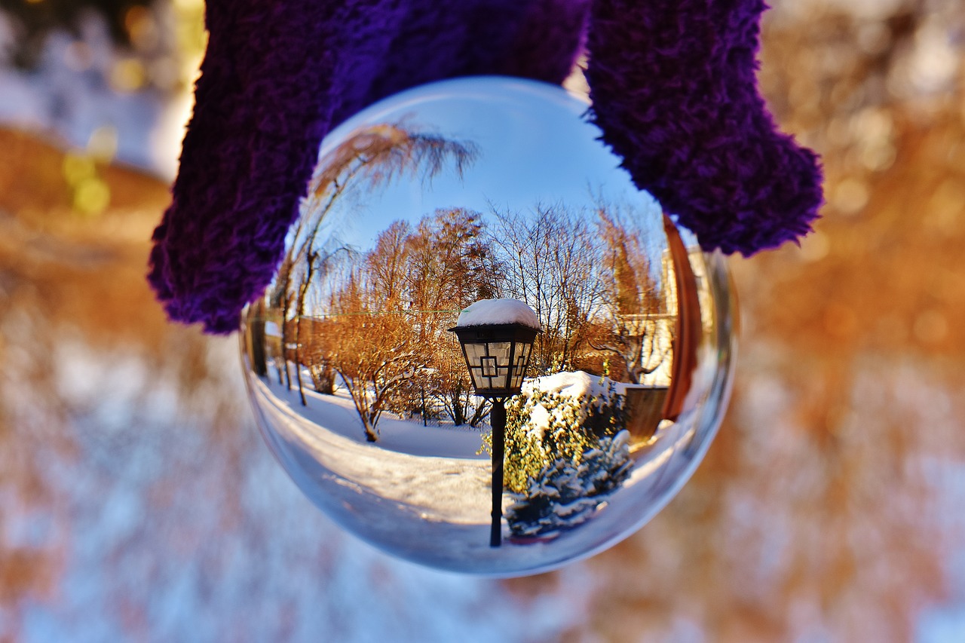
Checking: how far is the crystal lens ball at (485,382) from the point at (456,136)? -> 4.1 cm
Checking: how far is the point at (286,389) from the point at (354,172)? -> 3.8 cm
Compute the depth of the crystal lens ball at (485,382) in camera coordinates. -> 12.7 cm
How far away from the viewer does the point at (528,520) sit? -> 14.1 cm
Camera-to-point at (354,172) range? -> 13.9 cm
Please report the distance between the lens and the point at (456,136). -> 13.8 cm
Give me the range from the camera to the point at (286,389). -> 14.4 cm
